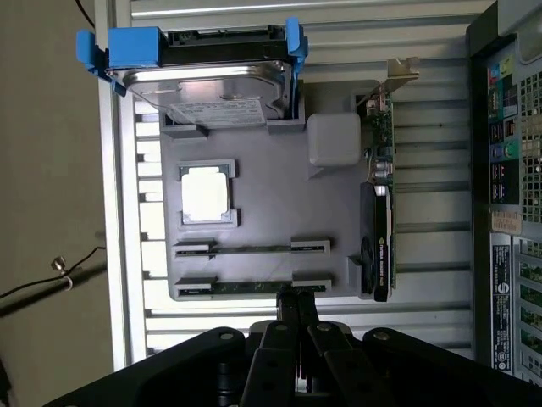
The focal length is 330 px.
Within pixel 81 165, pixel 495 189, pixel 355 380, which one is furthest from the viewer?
pixel 81 165

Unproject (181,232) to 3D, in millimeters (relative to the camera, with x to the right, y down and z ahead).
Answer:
(-87, 25, 328)

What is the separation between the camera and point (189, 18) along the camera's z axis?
330 mm

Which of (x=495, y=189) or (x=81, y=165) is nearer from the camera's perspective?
(x=495, y=189)

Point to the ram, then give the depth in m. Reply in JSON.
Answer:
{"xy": [251, 287], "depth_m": 0.316}

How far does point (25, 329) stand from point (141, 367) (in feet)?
5.013

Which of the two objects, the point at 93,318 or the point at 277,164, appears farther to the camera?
the point at 93,318

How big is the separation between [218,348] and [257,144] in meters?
0.246

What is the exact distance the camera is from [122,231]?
34.2 cm

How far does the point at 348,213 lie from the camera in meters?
0.316

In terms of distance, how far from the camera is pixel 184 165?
0.315 m

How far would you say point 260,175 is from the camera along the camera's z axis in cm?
32.1

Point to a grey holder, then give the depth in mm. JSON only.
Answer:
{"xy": [272, 213], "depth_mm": 322}

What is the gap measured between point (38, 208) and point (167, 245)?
1162 mm

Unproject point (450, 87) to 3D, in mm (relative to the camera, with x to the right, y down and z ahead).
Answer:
(173, -115, 318)

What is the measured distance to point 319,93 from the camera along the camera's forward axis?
0.318 metres

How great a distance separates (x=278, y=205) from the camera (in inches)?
12.65

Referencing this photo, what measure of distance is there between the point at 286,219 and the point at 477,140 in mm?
190

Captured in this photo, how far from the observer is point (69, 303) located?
1.228 m
